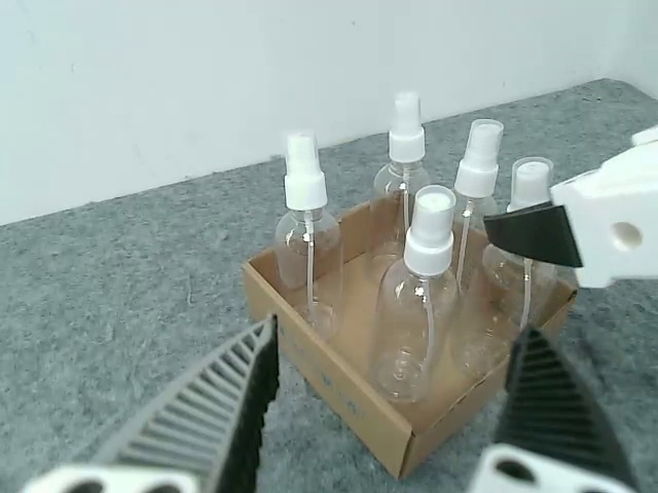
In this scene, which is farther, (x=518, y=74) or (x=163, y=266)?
(x=518, y=74)

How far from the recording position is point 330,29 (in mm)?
552

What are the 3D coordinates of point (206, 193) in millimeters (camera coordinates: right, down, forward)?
(-134, -60, 539)

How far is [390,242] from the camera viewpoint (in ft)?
1.458

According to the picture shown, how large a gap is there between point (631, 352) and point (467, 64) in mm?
455

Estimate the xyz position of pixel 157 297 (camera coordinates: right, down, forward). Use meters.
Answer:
(-0.153, 0.048, 0.434)

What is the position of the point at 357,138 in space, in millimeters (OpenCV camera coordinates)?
(50, -154, 668)

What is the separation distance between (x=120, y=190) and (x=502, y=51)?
1.836ft

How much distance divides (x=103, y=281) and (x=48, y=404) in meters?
0.122

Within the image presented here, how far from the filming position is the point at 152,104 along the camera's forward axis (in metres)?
0.527

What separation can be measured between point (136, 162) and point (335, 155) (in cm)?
24.9

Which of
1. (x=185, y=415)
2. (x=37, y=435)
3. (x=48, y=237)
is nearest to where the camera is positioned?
(x=185, y=415)

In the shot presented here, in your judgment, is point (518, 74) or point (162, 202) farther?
point (518, 74)

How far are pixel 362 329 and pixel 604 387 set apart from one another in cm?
18.8

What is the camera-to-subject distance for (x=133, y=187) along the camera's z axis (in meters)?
0.577

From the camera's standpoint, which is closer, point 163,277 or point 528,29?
point 163,277

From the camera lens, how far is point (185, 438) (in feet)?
0.292

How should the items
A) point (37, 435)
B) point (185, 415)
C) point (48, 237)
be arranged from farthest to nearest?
point (48, 237), point (37, 435), point (185, 415)

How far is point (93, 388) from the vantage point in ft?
1.215

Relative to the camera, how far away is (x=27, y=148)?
50.5 centimetres

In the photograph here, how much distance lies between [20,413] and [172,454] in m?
0.350

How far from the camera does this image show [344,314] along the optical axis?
0.416 m

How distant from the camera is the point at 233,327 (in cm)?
41.4
